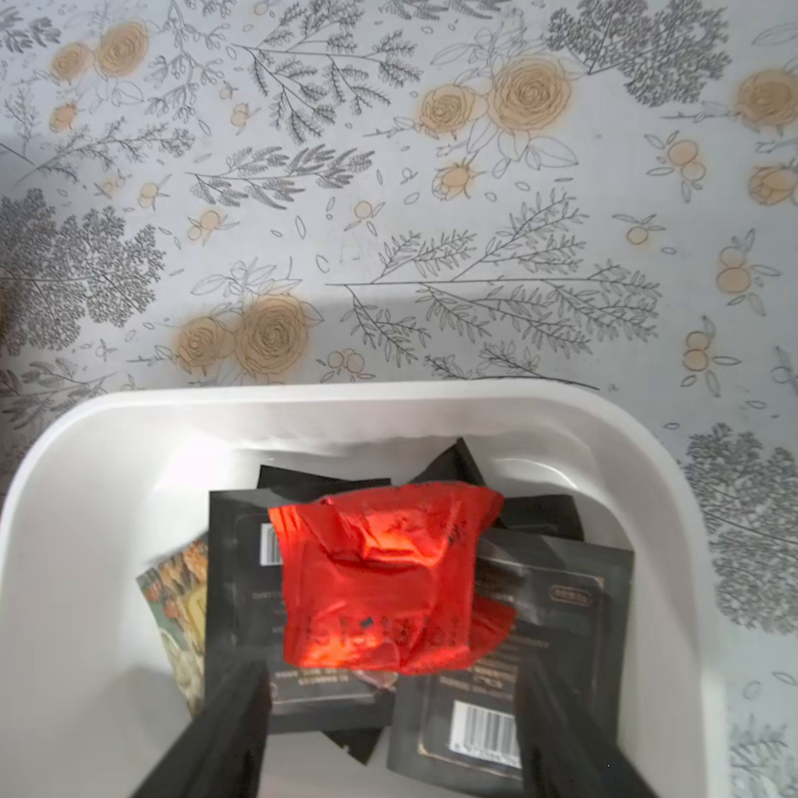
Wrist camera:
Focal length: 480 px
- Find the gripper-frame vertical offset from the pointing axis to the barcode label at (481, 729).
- down 3.3 inches
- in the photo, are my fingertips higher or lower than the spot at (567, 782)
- higher
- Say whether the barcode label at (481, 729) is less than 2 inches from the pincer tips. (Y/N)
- N
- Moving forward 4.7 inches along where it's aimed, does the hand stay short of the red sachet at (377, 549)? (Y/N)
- N
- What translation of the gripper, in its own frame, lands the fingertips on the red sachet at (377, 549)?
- left 0.3 inches, down 1.2 inches, forward 2.8 inches
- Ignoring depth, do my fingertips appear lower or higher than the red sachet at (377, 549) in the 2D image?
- lower
